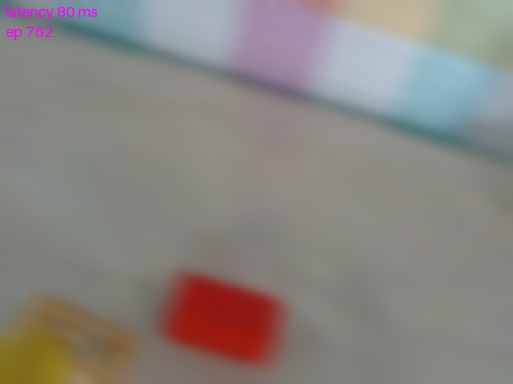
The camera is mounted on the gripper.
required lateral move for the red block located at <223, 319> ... Left.
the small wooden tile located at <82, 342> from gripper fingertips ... 22.1 centimeters.
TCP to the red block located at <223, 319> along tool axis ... 14.9 centimeters.
